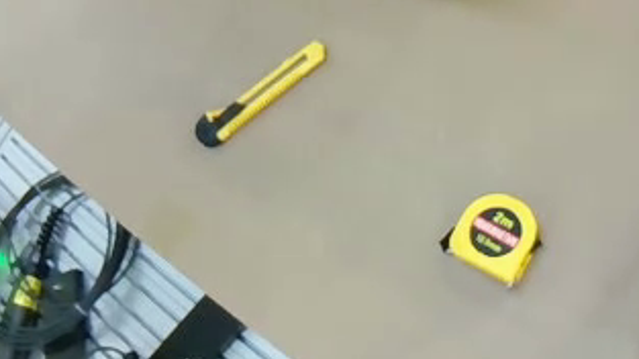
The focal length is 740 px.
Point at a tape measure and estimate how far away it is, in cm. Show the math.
Position in the image: (497, 235)
Opposite edges: (476, 268), (515, 199)
Apparent size = sqrt((515 - 476)^2 + (268 - 199)^2) = 79 px
True size: about 5.8 cm
Distance from the camera = focal length * true size / apparent size = 740 * 5.8 / 79 = 54.3 cm
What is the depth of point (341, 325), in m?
0.57
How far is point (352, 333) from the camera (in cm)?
56.7
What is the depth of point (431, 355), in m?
0.54
